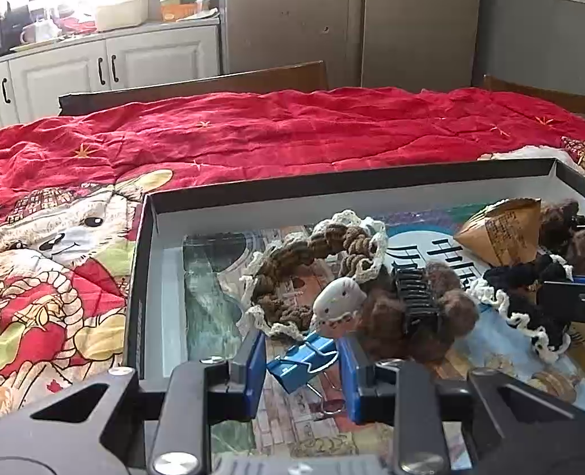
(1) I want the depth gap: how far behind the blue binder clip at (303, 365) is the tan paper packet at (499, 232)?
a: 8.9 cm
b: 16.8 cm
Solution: a
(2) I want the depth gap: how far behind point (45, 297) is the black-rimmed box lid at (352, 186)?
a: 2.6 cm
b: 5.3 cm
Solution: b
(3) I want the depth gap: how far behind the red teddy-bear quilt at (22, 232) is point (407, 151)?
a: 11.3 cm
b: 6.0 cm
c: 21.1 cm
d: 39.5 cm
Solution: a
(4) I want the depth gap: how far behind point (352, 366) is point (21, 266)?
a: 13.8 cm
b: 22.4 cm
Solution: a
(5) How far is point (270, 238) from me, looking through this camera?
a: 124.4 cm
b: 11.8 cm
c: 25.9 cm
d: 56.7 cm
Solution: c
